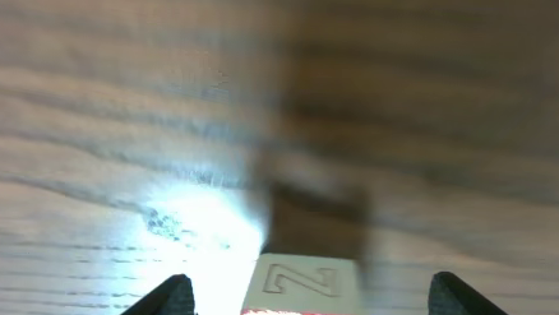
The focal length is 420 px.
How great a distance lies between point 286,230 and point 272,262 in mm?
10

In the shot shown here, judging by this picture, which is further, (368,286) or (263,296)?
(368,286)

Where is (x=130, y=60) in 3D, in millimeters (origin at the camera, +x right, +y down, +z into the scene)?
(-42, -27, 120)

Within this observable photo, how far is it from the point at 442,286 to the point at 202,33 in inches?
3.48

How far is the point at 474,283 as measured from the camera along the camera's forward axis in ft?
0.401

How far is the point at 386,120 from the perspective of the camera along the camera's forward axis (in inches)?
4.54

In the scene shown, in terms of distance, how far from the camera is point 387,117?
0.115 metres

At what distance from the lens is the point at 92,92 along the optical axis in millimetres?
123

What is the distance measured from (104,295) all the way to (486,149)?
0.413 ft

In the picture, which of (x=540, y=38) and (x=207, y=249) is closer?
(x=540, y=38)

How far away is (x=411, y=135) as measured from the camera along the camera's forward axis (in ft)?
0.378

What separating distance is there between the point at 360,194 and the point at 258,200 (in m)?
0.030

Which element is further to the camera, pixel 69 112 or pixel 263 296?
pixel 69 112

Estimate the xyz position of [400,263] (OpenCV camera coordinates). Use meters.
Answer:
(0.037, 0.032, 0.124)

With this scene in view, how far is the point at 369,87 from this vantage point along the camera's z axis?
114mm

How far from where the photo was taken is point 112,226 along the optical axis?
13.1cm

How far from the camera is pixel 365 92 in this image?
114 mm

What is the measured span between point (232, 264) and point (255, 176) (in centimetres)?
2.9

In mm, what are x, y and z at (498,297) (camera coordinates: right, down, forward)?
(67, 43, 122)

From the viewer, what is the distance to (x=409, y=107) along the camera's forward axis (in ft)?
0.373
